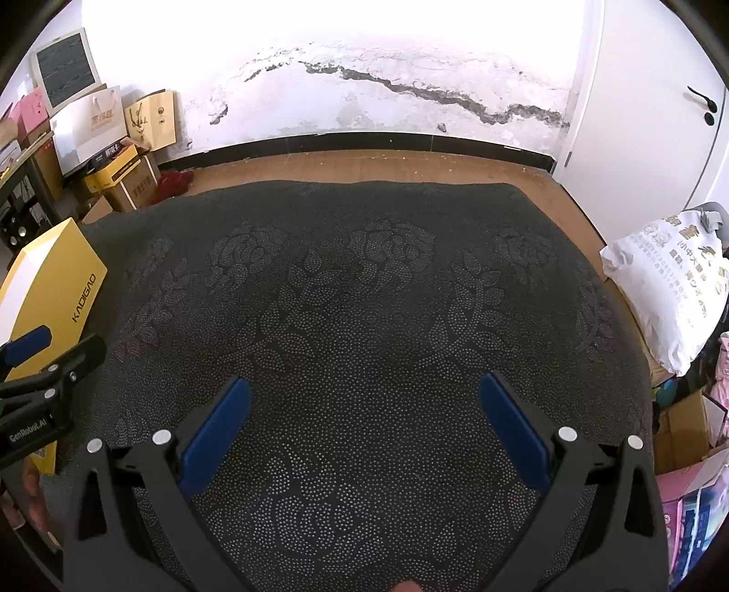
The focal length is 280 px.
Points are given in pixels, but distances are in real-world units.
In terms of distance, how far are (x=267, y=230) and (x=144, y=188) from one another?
1430mm

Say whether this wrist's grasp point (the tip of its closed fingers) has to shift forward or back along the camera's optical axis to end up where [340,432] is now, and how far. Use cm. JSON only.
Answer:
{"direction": "forward", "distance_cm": 5.3}

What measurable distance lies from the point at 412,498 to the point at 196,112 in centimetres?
180.0

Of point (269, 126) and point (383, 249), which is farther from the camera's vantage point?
point (269, 126)

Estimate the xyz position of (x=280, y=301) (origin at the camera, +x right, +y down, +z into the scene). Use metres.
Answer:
(-0.078, 0.003, 0.249)

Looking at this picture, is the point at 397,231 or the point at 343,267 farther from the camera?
the point at 397,231

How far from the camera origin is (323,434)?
0.594 ft

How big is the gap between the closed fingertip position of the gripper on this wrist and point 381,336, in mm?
100

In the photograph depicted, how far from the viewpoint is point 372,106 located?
3.917 ft

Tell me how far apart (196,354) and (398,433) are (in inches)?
7.27

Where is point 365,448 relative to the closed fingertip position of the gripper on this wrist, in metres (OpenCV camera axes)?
(-0.002, 0.068, 0.046)

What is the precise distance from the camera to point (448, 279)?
10.42 inches

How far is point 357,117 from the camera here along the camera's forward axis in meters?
1.243

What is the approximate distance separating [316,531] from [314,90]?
1.560 m

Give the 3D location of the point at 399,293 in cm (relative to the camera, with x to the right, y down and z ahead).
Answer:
(3.0, -0.4, 25.4)

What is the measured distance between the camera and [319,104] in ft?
3.839

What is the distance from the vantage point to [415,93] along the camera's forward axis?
1.124 m

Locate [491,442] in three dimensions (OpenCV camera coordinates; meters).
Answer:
(0.094, 0.107, 0.173)

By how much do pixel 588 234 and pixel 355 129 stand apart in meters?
1.322

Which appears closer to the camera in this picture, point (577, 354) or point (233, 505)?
point (233, 505)

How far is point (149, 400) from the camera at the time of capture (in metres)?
0.184

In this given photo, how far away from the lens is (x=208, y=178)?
4.236ft

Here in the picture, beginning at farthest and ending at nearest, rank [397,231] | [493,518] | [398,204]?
1. [398,204]
2. [397,231]
3. [493,518]

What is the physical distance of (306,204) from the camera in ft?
1.106

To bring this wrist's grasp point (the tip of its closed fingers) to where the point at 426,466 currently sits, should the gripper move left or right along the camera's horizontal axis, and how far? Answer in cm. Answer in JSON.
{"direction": "right", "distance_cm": 4.1}

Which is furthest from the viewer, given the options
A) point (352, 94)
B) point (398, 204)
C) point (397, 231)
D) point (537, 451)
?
point (352, 94)

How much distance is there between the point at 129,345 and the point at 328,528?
260 mm
